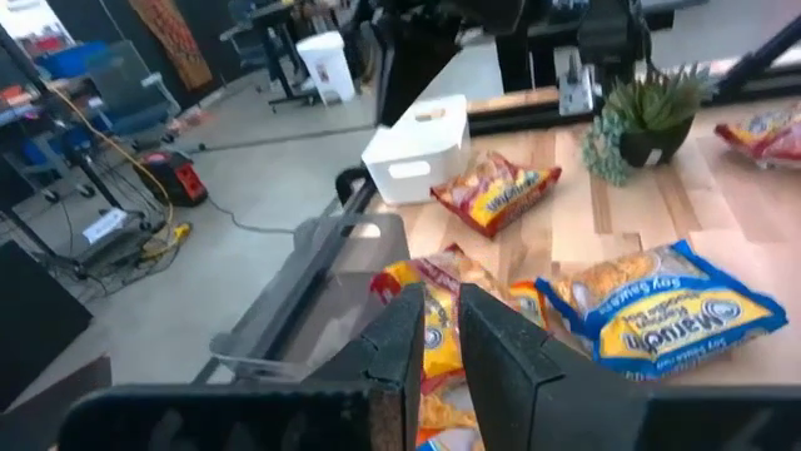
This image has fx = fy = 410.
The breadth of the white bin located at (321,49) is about 0.36 meters.
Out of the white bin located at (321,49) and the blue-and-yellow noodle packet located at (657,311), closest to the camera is the blue-and-yellow noodle packet.
